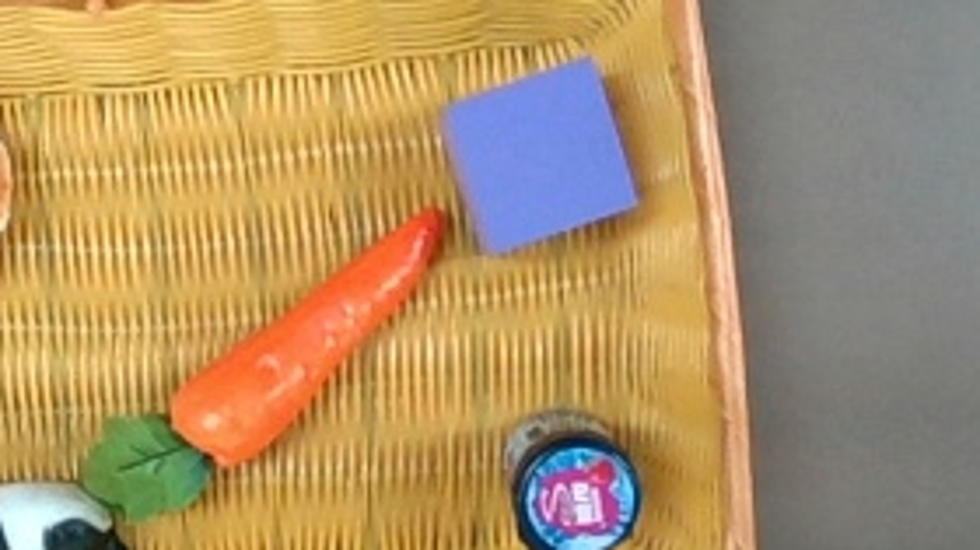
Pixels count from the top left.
If a zoomed-in crop is centered on the purple block near column 533, row 145 and I want it on the orange carrot toy instead, which way do I slide the crop, left or right? left
Looking from the bottom of the picture upward, is the purple block near column 533, row 145 seen earlier than the orange carrot toy? no
Which way does the purple block near column 533, row 145 slide in the picture if it's pulled away from the orange carrot toy, right or left? right
Suppose the gripper picks items starting from the bottom of the frame and working up. Which of the orange carrot toy or the purple block near column 533, row 145 does it pick second? the purple block
Of the right or left border of the picture, which does the tray near column 215, row 127 sit away from? right
If something struck the tray near column 215, row 127 on its right as seen in the photo, would the tray near column 215, row 127 move toward the middle or the edge of the frame? the edge
